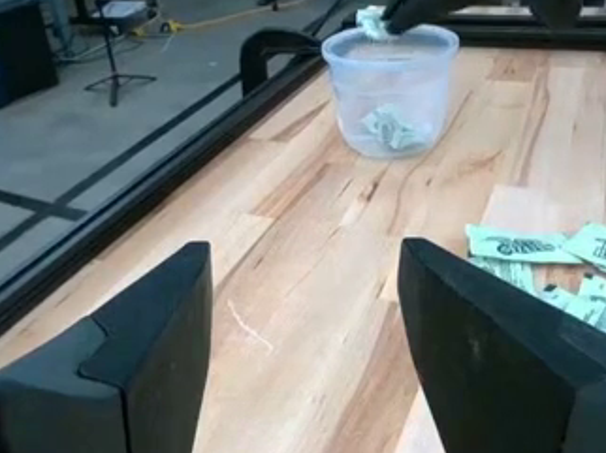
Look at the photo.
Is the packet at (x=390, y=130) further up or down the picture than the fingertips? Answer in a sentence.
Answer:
In the picture, the packet at (x=390, y=130) appears further up.
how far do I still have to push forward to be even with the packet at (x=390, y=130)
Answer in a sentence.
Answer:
The forward distance from the fingertips along the tool axis to the packet at (x=390, y=130) is 35.5 cm.
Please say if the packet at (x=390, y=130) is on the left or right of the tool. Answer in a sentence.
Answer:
The packet at (x=390, y=130) is positioned to the gripper's right.
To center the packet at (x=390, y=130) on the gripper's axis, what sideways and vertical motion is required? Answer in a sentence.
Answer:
Aligning the claw with the packet at (x=390, y=130) in gripper coordinates takes 9.1 cm to the right and 8.1 cm down.
